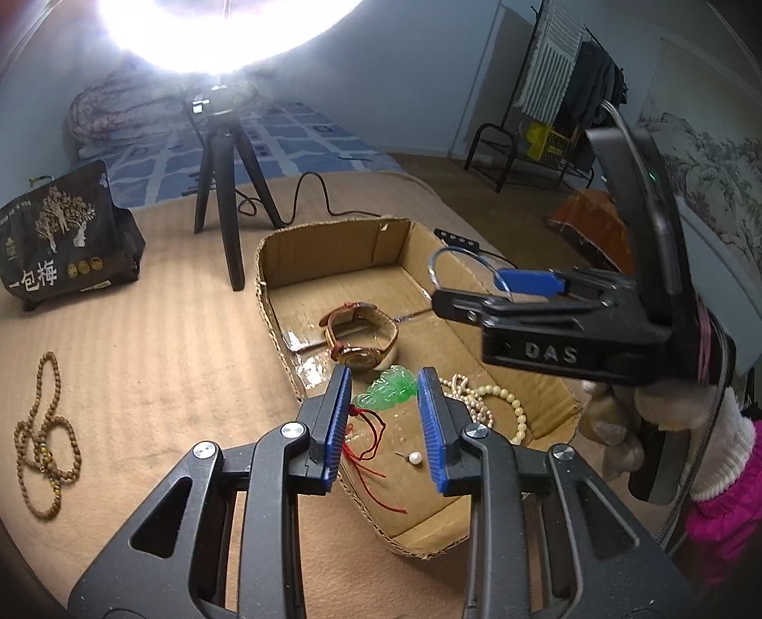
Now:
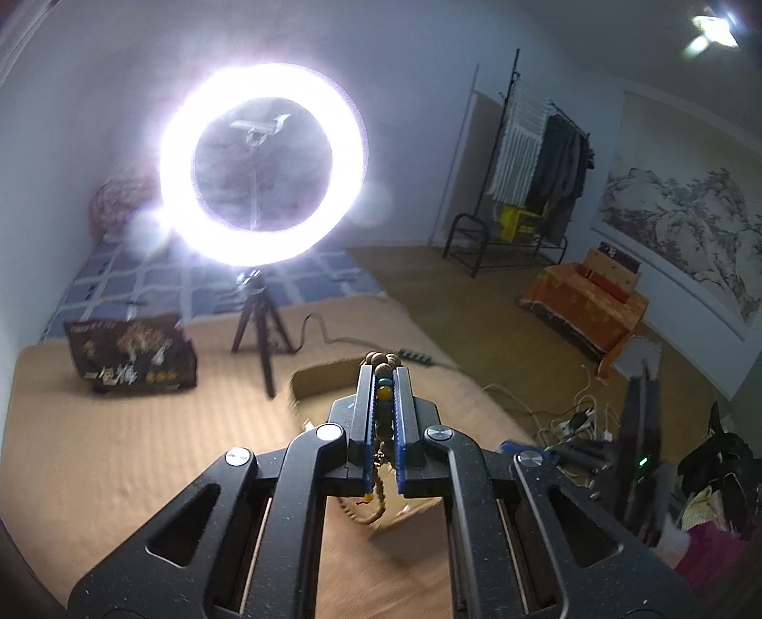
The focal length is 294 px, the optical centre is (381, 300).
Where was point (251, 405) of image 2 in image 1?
[205, 301]
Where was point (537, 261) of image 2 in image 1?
[562, 189]
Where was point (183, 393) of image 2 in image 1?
[117, 292]
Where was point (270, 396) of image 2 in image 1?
[235, 287]
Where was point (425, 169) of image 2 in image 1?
[447, 75]
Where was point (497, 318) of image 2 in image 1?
[526, 235]
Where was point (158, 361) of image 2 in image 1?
[80, 242]
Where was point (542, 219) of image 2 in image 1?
[571, 143]
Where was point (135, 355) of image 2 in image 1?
[55, 239]
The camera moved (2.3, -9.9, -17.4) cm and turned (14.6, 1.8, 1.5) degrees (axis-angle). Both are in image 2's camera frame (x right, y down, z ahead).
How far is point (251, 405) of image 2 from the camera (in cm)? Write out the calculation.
In image 1: (205, 301)
Lens distortion: too large to triangulate
Depth ~ 41.3 cm
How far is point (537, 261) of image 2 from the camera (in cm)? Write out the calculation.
In image 1: (562, 189)
Lens distortion: too large to triangulate
Depth ~ 275.9 cm
